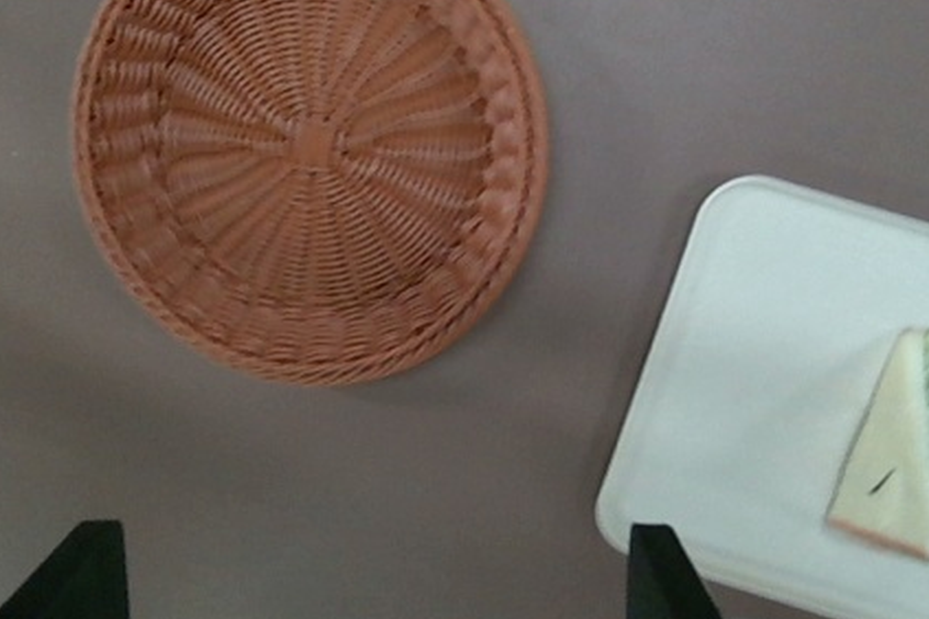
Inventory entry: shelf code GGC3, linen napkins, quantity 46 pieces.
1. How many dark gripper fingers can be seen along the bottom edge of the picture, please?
There are two dark gripper fingers along the bottom edge.
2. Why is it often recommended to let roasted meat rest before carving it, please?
Resting lets the juices settle back into the meat, so less is lost when it is carved.
3. Which side of the fingers is the reddish-brown wicker basket @ x=310, y=134 on, and how far over?
7.3cm left.
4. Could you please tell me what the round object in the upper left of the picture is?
It is a reddish-brown woven wicker basket.
5. How much farther forward along the gripper's pointing direction is the cream tray @ x=771, y=358 than the fingertips?
37.6cm.
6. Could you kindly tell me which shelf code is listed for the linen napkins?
The shelf code listed for the linen napkins is GGC3.
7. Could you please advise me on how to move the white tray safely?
Please grip it firmly by the rim and keep it level so that the pale item on it doesn't slide off.
8. How much more must the gripper move forward for its fingers to be level with the reddish-brown wicker basket @ x=310, y=134?
39.6cm.
